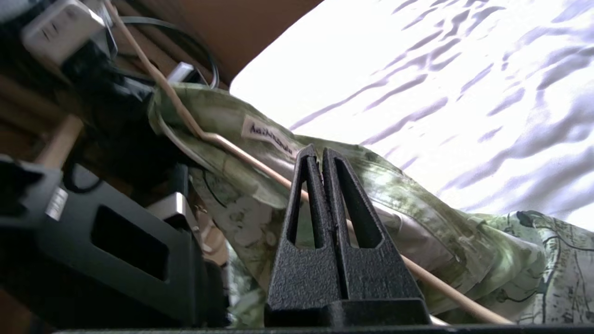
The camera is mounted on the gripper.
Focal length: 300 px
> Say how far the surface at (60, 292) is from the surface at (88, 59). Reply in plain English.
Somewhere around 0.267 m.
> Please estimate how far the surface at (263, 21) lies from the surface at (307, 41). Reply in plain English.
Best guess: 0.883 m.
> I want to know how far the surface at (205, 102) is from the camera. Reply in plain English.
I'd say 0.200 m.
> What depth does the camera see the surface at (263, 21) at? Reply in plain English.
About 1.427 m.
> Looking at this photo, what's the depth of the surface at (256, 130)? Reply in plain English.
I'd estimate 0.202 m.
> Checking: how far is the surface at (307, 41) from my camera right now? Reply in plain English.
Maybe 0.673 m.
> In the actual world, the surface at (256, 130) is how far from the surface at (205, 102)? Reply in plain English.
About 0.039 m.
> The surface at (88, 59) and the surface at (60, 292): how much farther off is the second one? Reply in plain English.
0.108 m.
